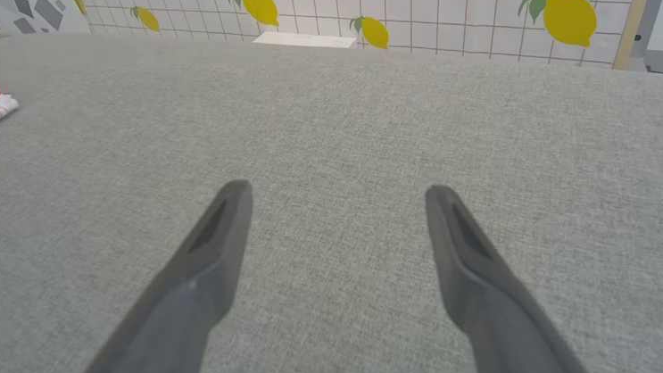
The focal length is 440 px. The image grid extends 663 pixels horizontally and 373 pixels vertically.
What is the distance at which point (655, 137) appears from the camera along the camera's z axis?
0.694ft

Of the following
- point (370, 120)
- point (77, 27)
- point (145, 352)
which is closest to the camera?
point (145, 352)

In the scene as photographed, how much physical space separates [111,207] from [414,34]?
2.328 ft

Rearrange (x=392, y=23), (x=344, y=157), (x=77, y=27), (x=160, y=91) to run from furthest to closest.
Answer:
(x=77, y=27), (x=392, y=23), (x=160, y=91), (x=344, y=157)

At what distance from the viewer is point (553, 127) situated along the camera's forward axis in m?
0.226

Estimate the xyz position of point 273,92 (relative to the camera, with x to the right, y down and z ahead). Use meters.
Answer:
(-0.038, -0.062, 0.285)

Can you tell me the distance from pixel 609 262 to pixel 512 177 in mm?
54

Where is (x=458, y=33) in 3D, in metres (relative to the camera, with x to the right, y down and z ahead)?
(0.225, -0.271, 0.767)

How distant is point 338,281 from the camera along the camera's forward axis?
0.545 feet

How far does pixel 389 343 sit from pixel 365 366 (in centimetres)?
1.1

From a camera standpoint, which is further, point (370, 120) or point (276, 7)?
point (276, 7)

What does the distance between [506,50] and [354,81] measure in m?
0.573

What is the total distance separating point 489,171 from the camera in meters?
0.203

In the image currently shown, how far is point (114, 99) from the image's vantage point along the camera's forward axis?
29.9cm

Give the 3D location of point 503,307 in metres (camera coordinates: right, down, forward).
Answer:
(0.029, 0.020, 0.075)

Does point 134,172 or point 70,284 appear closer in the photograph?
point 70,284

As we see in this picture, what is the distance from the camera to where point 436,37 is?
78.8 centimetres

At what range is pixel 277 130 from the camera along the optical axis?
9.68 inches

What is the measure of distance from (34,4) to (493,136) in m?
1.400

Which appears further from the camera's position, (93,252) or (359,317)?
(93,252)

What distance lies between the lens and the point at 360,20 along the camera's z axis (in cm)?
82.6

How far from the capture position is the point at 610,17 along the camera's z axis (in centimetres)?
65.7

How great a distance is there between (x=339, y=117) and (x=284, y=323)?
0.130m
